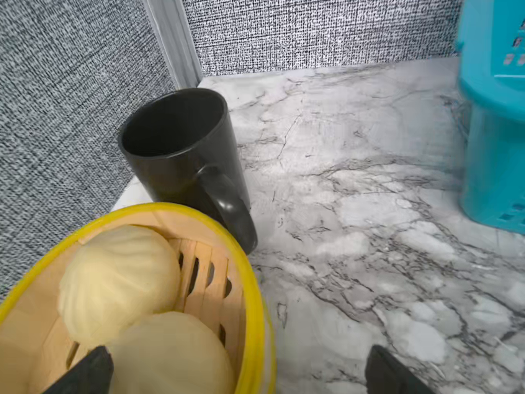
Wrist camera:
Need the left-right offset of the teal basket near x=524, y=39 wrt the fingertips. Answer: About 28.2cm right, I think.
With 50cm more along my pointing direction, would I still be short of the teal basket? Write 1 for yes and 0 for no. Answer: 0
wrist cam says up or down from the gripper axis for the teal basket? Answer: Go up.
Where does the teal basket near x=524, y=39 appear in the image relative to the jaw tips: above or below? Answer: The teal basket near x=524, y=39 appears above the jaw tips in the image.
